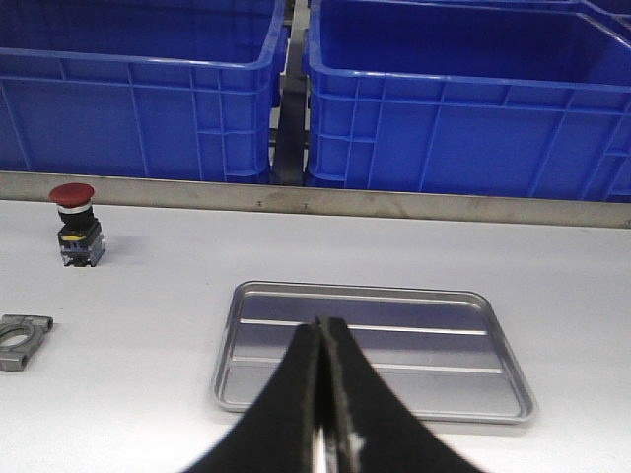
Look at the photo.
[request] How far into the scene is pixel (552, 193), counting from the camera?
A: 60.0 centimeters B: 96.5 centimeters
[reply] A
[request] I want to know how far pixel (574, 292) is from the camera.
A: 171.2 centimeters B: 319.0 centimeters C: 91.8 centimeters D: 49.3 centimeters
[reply] D
[request] Which object lies further away from the lens, the red button at (78, 224) or pixel (455, 373)?
A: the red button at (78, 224) B: pixel (455, 373)
[reply] A
[request] Is pixel (83, 66) more than 20 centimeters from where the picture was taken?
A: No B: Yes
[reply] B
[request] What's the camera depth reading for pixel (370, 100)?
A: 12.0 centimeters B: 52.4 centimeters C: 25.1 centimeters D: 5.7 centimeters
[reply] B
[request] What depth would a depth sensor at the camera report for pixel (52, 62)?
A: 13.3 centimeters B: 25.9 centimeters C: 50.4 centimeters
[reply] C
[request] how far pixel (52, 62) from the red button at (78, 224)
A: 17.8 centimeters B: 38.0 centimeters C: 172.7 centimeters D: 81.0 centimeters
[reply] A
[request] What's the depth to pixel (324, 353)?
A: 20.2 centimeters B: 9.5 centimeters C: 42.7 centimeters D: 90.5 centimeters
[reply] B
